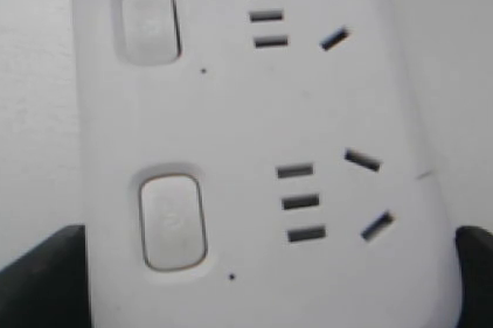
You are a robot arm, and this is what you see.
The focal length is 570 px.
- Give an estimate of the overall length of the switch at 169,199.
A. 3.5 cm
B. 1.6 cm
- B
